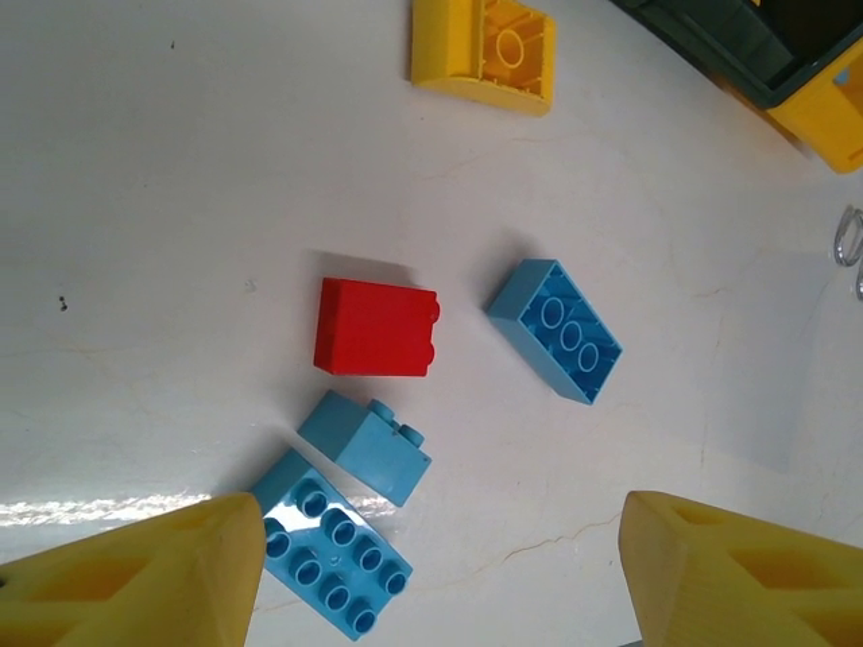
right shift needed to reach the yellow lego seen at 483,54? Yes.
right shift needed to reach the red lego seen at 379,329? No.
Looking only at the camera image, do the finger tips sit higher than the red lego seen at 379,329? No.
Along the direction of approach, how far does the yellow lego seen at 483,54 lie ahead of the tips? 147 mm along the approach axis.
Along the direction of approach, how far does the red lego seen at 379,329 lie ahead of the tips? I'd say 93 mm.
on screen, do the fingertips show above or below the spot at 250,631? The fingertips appear above the spot at 250,631 in the picture.
